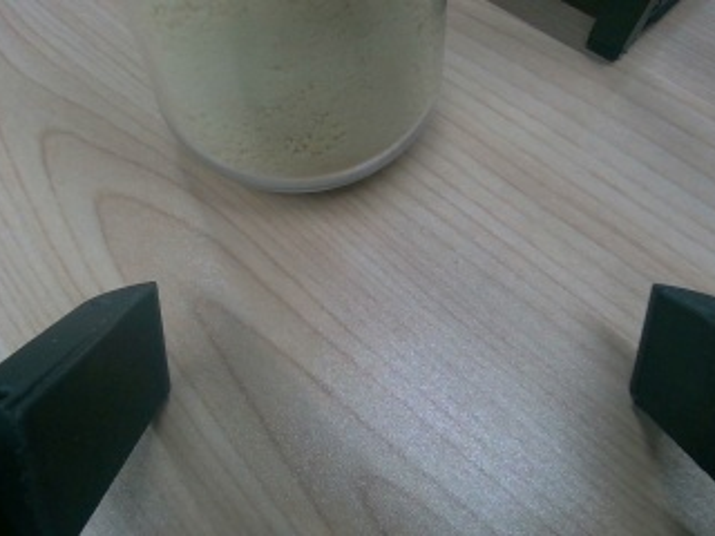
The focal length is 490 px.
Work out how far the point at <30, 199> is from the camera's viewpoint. 12.0 cm.
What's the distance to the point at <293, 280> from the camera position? 11.1 cm.
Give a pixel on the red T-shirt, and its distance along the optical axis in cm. I don't see a red T-shirt.
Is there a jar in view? Yes.
